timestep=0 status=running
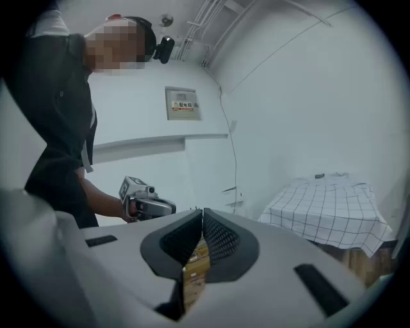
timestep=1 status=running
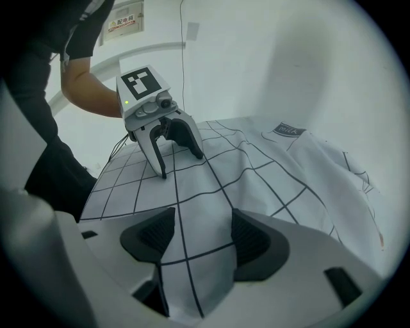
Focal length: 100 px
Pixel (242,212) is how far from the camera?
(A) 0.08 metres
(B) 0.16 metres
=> (A) 0.08 metres
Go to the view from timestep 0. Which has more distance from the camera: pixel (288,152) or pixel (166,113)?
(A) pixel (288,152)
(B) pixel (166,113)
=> (B) pixel (166,113)
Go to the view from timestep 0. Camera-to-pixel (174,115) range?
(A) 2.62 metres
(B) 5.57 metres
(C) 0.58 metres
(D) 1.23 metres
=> (D) 1.23 metres
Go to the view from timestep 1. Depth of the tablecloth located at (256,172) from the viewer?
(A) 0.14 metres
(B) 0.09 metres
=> (A) 0.14 metres
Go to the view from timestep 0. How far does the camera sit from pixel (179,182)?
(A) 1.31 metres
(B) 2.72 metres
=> (A) 1.31 metres
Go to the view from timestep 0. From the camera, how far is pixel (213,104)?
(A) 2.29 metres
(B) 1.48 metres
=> (B) 1.48 metres
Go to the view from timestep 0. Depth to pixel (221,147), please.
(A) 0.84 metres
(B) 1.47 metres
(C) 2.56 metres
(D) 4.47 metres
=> (B) 1.47 metres
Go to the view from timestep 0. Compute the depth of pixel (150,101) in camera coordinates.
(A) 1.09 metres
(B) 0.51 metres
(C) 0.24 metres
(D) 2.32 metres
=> (A) 1.09 metres
